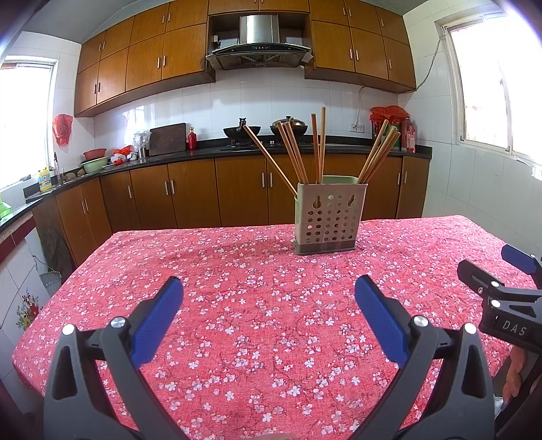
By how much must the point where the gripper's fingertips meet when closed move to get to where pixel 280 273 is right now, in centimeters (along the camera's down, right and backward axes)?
(5.7, 1.9, -22.2)

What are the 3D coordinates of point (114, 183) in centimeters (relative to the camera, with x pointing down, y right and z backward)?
(-33.0, -138.7, -145.6)

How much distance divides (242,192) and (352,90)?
5.363 ft

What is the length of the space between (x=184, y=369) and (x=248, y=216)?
4.900 ft

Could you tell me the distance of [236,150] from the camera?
1.490 m

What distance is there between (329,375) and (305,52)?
1954 mm

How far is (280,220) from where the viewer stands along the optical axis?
5.523 feet

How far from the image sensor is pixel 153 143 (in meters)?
1.824

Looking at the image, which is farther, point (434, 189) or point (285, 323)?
point (434, 189)

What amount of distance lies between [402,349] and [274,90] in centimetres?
219.4

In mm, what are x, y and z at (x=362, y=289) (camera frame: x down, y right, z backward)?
(39, 52, -105)

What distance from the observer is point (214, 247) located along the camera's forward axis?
0.432 meters

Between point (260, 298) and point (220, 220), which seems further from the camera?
point (220, 220)

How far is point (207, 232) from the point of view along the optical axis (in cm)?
51.6

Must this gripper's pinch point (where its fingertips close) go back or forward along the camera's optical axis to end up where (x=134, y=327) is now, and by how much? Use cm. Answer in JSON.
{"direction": "back", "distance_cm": 6.7}

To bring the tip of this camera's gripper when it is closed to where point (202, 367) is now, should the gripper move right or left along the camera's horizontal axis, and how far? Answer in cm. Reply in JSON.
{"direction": "left", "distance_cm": 7.6}

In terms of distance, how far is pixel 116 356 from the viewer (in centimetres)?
4.5

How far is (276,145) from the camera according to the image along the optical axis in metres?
1.582

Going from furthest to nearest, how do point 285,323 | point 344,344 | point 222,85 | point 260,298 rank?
point 222,85
point 260,298
point 285,323
point 344,344

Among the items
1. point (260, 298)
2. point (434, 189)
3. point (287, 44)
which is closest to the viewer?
point (260, 298)

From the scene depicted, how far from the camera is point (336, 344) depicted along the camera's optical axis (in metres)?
0.213

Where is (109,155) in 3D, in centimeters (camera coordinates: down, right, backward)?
(-77.5, -191.0, -184.1)

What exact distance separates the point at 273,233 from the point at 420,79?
2.273 meters

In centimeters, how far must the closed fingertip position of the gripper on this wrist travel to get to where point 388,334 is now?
8.1

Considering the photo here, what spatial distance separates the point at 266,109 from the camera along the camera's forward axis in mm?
1859

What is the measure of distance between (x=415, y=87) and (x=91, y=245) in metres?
3.445
